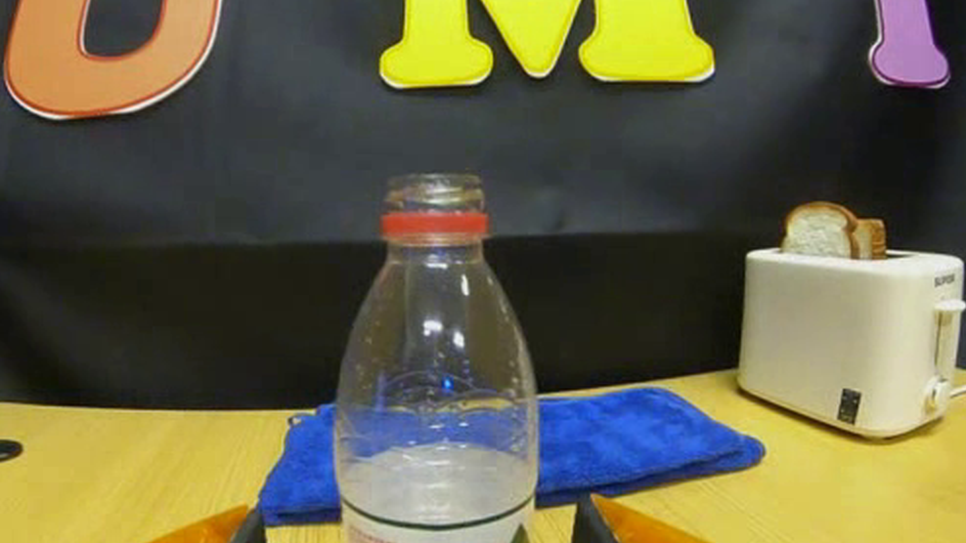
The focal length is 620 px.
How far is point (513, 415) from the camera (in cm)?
14.7
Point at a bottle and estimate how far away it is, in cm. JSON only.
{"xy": [439, 397], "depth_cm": 14.2}
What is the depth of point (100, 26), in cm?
52.4
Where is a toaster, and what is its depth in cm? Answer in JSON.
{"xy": [847, 333], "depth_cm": 39.7}
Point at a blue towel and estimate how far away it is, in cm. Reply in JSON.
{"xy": [630, 440], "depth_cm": 37.8}
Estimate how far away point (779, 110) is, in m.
0.542
